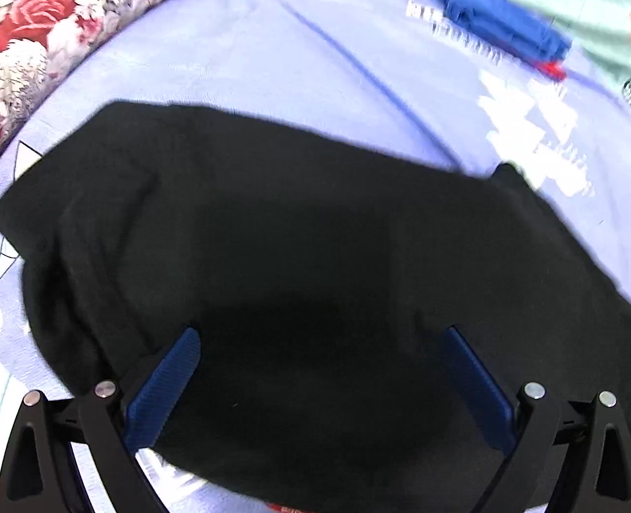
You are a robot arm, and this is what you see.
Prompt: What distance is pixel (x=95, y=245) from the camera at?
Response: ~10.8cm.

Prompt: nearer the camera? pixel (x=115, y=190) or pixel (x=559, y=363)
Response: Pixel (x=115, y=190).

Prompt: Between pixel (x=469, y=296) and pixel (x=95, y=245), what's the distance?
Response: ~19.4cm.

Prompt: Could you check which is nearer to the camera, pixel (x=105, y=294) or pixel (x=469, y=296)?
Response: Pixel (x=105, y=294).

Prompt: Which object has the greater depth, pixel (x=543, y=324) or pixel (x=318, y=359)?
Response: Pixel (x=543, y=324).

